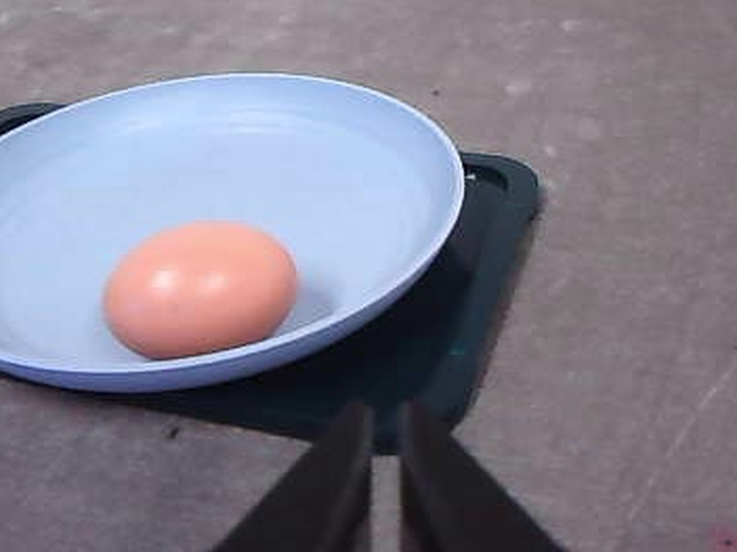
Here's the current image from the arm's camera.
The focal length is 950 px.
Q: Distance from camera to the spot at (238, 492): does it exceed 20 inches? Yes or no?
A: no
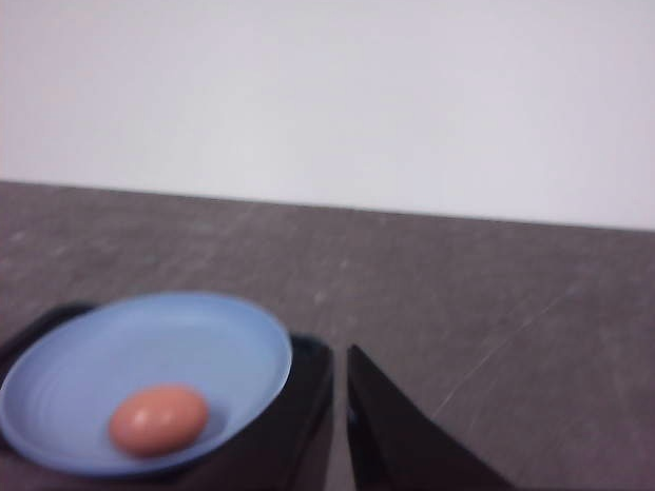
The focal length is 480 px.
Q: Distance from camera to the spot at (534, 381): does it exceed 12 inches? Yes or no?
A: yes
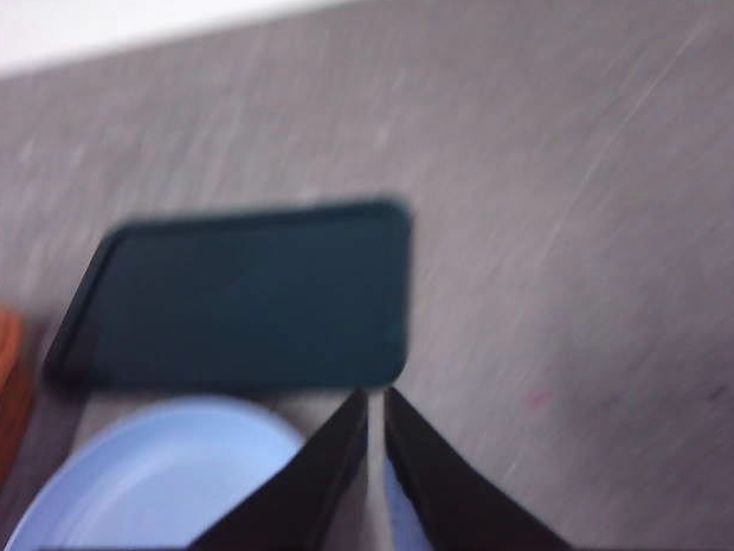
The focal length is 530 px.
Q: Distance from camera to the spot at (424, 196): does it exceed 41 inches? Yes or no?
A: no
